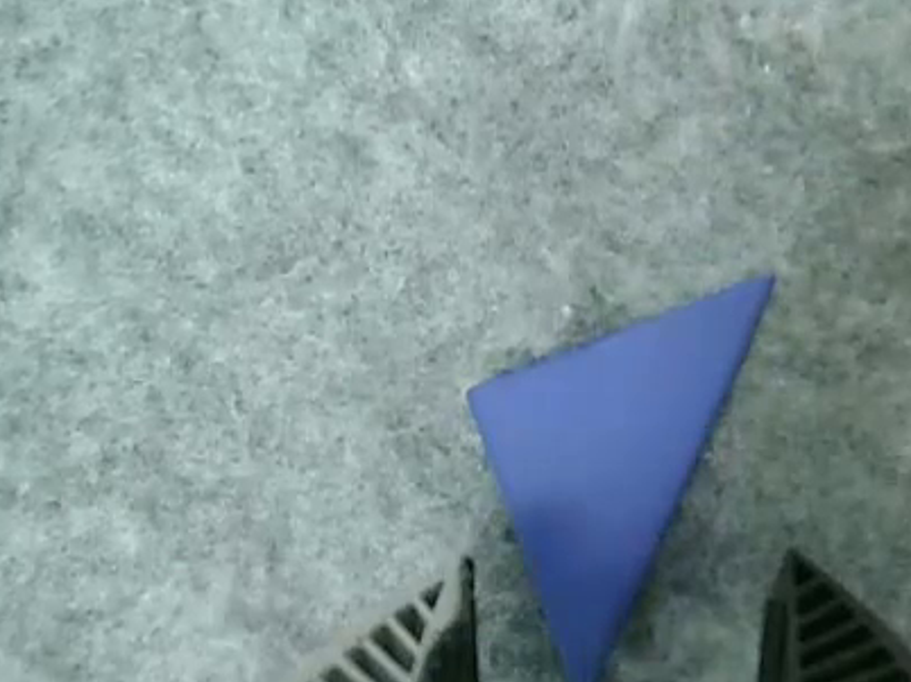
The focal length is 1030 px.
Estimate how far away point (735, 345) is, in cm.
12.7
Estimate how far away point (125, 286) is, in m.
0.137
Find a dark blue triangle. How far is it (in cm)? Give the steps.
Location: (610, 454)
Endpoints: (470, 394), (685, 492)
Size in pixels = sqrt((685 - 470)^2 + (492 - 394)^2) = 236 px
Real size ≈ 2.9 cm
Distance from the camera = focal length * real size / size in pixels = 1030 * 2.9 / 236 = 12.7 cm
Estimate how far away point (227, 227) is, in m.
0.137
